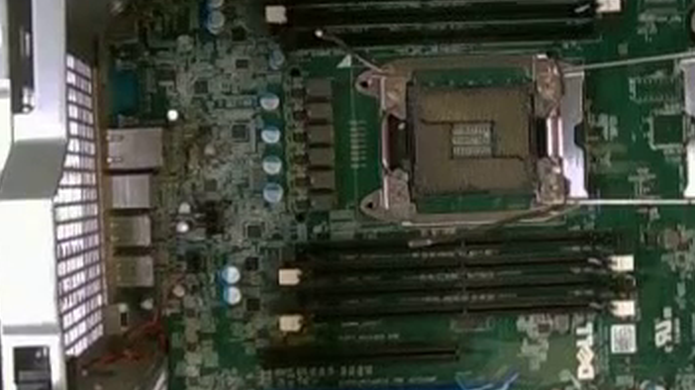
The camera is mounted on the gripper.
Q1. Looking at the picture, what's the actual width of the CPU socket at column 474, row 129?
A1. Approximately 86 millimetres.

